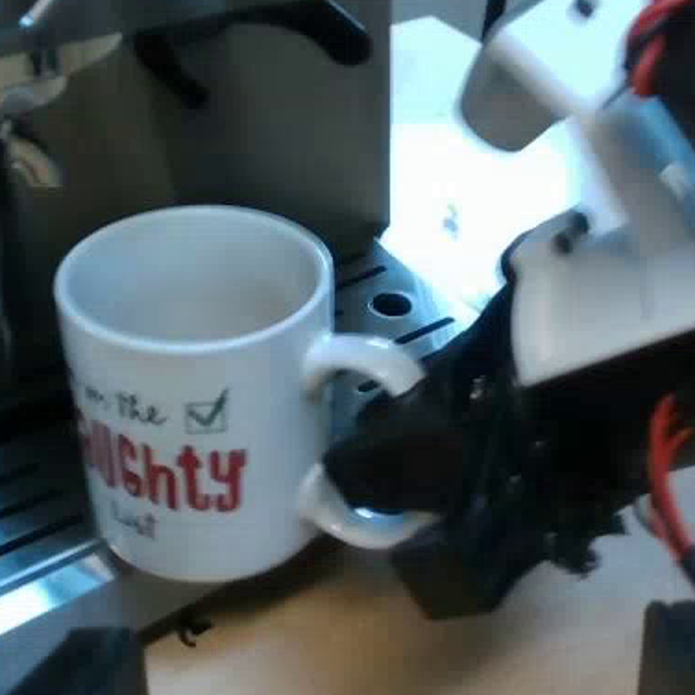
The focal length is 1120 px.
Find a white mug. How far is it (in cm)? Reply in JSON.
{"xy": [202, 346], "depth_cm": 29.6}
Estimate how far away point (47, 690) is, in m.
0.10
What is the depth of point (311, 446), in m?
0.34
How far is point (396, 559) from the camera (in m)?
0.25
